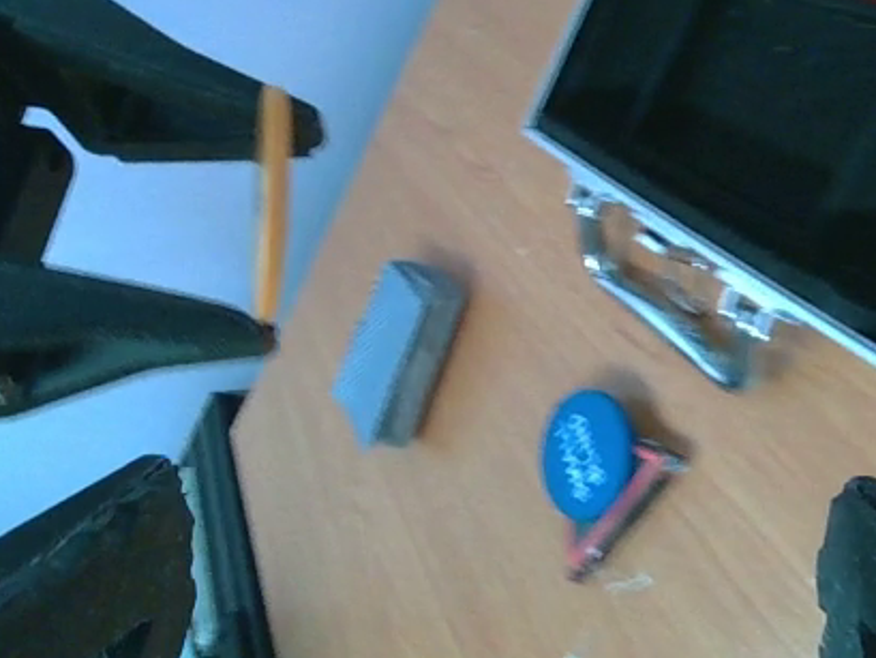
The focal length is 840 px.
1. If objects are stored in an array ordered by image column, with index 0 at the left, which gets the last index: the case handle seen at (729, 363) or the round blue plastic disc seen at (585, 449)?
the case handle
2. Suppose a robot labels objects in order along a horizontal pass, and the round blue plastic disc seen at (585, 449) gets a later label than the case handle seen at (729, 363). Did it start at the right or left?
right
